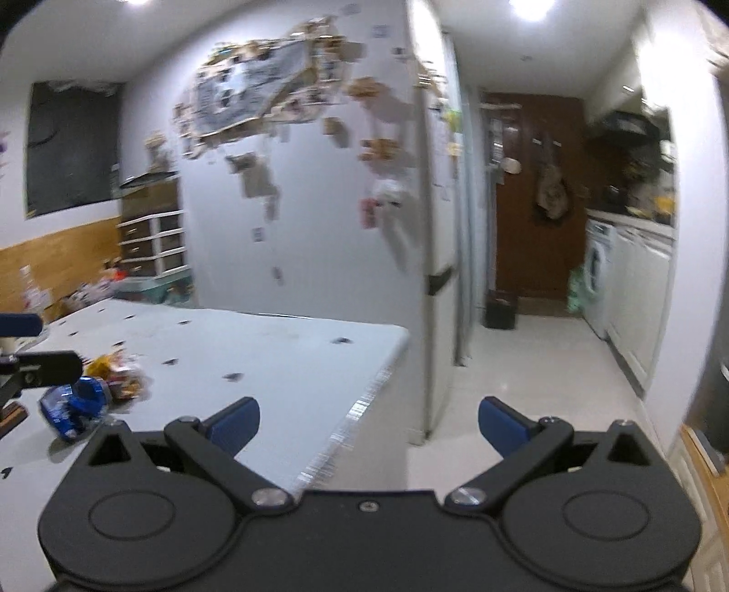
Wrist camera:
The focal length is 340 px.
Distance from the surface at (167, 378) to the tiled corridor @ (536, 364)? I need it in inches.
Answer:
78.2 in.
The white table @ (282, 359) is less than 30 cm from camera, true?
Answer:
No.
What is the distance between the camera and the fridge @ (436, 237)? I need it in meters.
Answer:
1.138 m.
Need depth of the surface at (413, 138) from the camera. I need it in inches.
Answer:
38.5 in.
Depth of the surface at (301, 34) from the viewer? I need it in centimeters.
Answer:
93.5 cm.
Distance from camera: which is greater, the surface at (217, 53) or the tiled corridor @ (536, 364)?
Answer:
The tiled corridor @ (536, 364).
